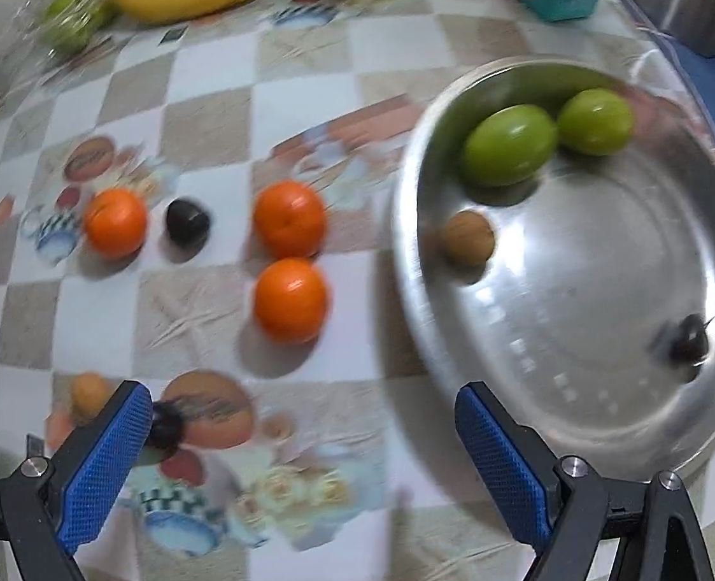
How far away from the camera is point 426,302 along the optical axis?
15.0 cm

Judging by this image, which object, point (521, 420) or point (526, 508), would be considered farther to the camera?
point (521, 420)

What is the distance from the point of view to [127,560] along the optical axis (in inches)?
5.88

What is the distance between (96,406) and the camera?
0.158 meters

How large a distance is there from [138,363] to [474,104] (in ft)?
0.733

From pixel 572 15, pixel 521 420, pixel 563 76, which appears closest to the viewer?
pixel 521 420

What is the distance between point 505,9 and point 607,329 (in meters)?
0.245

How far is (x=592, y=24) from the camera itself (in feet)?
0.757

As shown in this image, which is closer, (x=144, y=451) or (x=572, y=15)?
(x=144, y=451)

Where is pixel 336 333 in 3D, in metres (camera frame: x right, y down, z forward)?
(-0.010, 0.020, 0.180)

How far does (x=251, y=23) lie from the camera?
241 millimetres

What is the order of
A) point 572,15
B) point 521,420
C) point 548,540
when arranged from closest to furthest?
point 548,540 < point 521,420 < point 572,15

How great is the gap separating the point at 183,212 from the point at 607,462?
241mm

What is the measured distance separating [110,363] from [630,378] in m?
0.278

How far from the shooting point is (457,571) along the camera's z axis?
0.145 metres

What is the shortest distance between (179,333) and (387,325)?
10.4 centimetres

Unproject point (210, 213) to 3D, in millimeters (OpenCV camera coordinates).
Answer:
(-80, -42, 202)

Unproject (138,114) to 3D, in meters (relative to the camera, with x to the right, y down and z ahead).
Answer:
(-0.153, -0.126, 0.226)

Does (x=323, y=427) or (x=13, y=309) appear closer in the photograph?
(x=323, y=427)

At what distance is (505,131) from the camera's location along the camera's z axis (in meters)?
0.169

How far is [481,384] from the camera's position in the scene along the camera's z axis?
112 mm

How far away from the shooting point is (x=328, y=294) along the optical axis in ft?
0.539

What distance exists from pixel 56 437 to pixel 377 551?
192mm
